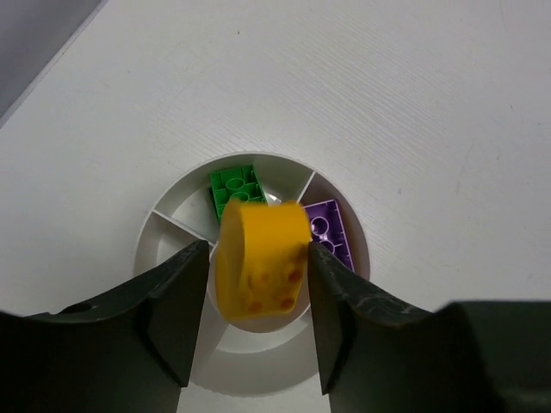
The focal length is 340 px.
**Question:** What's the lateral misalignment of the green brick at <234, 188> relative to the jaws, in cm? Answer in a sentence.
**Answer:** The lateral move that lines the hand up with the green brick at <234, 188> is 1.8 centimeters to the left.

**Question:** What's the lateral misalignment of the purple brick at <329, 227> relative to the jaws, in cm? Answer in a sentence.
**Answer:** The lateral move that lines the hand up with the purple brick at <329, 227> is 4.6 centimeters to the right.

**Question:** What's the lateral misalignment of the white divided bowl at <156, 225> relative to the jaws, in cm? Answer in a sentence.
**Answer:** The lateral move that lines the hand up with the white divided bowl at <156, 225> is 6.6 centimeters to the left.

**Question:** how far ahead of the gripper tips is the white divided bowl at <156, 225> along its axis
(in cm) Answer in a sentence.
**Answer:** The fingertips would draw even with the white divided bowl at <156, 225> after a forward move of 4.5 centimeters.

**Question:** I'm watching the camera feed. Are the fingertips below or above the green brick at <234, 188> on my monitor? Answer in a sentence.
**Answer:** The fingertips appear below the green brick at <234, 188> in the photo.

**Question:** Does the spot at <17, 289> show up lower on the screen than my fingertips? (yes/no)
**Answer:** Yes.

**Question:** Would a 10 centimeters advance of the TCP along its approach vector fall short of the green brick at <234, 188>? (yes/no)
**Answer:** No.

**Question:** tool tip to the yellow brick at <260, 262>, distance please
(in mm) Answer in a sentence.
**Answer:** Measured from the fingertips, the yellow brick at <260, 262> is 17 millimeters away.

